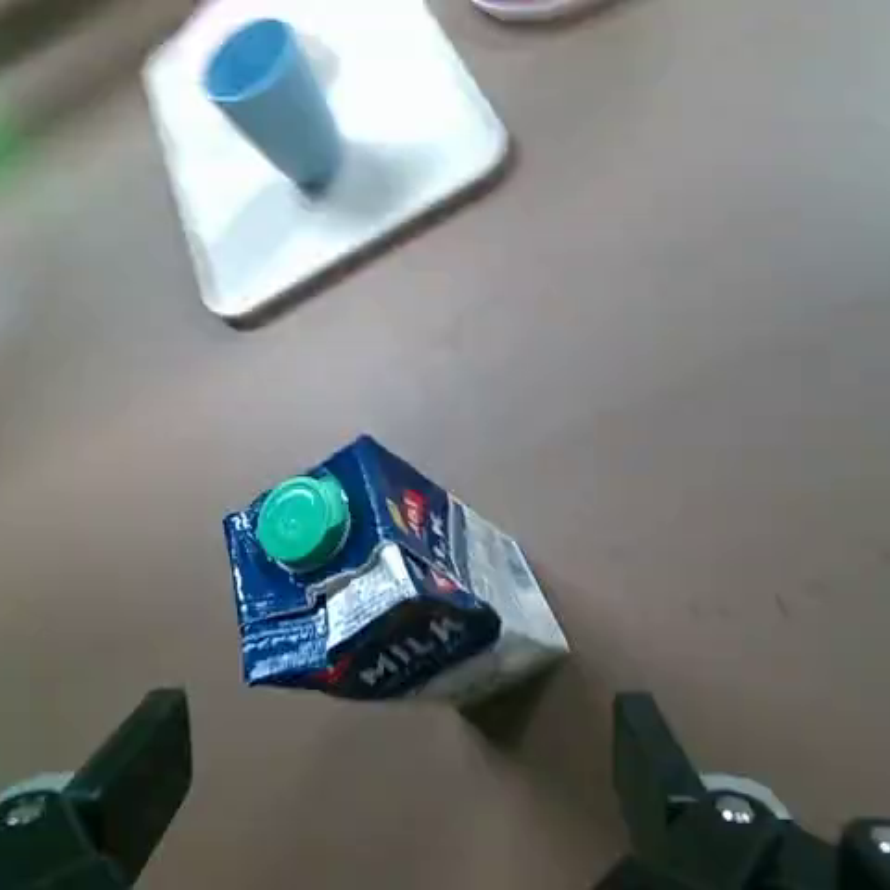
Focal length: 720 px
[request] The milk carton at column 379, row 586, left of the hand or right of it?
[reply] Left.
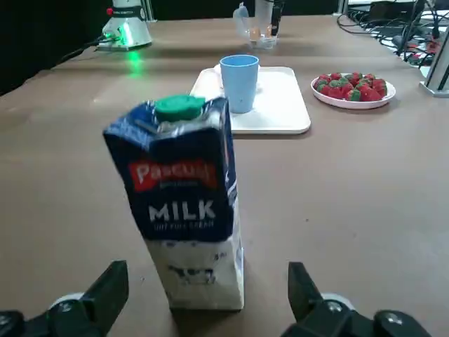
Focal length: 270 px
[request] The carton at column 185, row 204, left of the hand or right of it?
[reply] Left.
